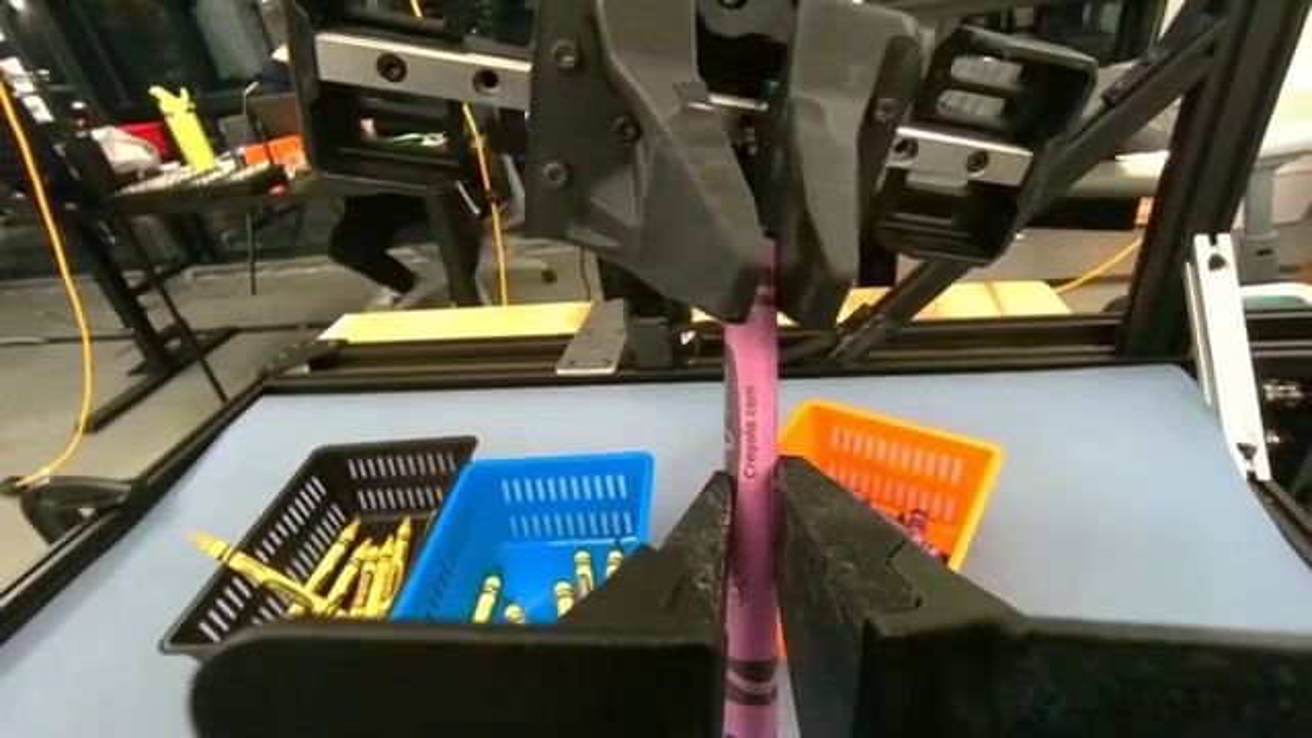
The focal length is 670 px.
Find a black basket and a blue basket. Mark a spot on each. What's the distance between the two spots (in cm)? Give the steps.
Black basket: at (380, 482), depth ~ 43.5 cm
Blue basket: at (536, 509), depth ~ 39.8 cm
Gap in the image plane ~ 11.0 cm
Depth gap = 43.5 - 39.8 = 3.7 cm
Total distance = sqrt(gap in the image plane**2 + depth gap**2) = sqrt(11.0**2 + 3.7**2) = 11.6 cm
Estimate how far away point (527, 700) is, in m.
0.035
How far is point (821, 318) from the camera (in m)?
0.099
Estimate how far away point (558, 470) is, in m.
0.386
